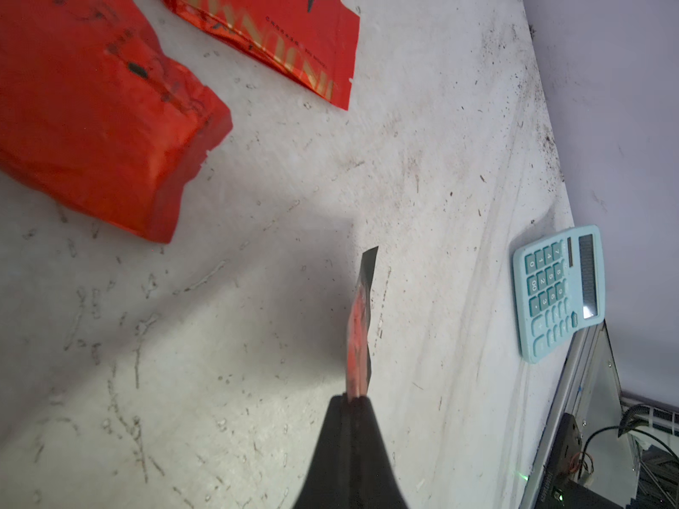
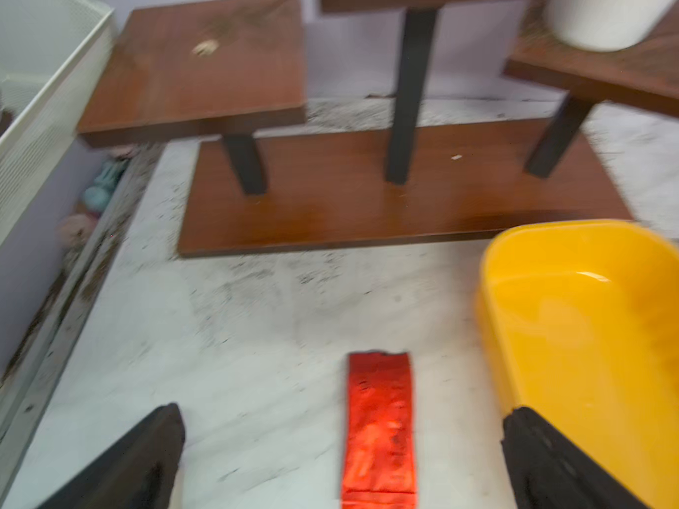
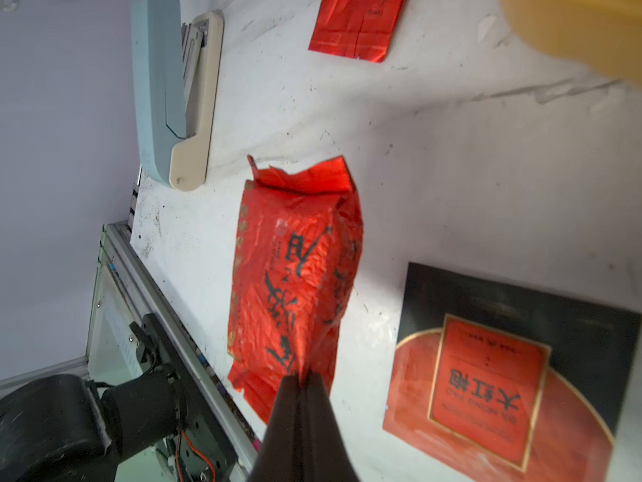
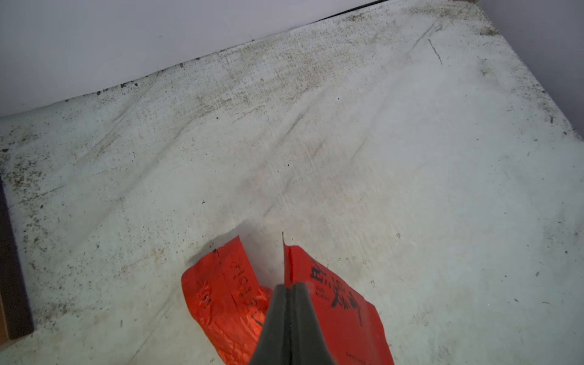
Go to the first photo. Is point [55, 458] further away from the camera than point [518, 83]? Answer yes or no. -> No
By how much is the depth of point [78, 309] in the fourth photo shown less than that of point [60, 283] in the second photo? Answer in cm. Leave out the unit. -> 22.7
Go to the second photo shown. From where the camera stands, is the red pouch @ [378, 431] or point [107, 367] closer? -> red pouch @ [378, 431]
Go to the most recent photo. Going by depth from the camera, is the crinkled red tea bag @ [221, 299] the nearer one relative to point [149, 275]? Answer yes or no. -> Yes
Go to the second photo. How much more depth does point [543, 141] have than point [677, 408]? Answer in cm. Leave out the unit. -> 6.8
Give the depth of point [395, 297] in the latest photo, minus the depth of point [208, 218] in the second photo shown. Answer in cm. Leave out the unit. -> -17.6
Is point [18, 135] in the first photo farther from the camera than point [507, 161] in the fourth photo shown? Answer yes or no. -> No
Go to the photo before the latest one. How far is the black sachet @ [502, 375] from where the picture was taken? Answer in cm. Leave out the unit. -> 12.4
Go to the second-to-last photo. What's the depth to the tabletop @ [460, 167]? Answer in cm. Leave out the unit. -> 13.4
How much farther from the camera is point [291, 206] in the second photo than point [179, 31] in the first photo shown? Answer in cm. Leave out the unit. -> 24.1
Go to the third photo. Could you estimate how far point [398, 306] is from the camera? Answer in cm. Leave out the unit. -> 15.3
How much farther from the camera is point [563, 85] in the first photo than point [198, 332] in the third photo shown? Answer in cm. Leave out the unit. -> 7.0
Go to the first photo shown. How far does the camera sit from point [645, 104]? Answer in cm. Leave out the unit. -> 30.4
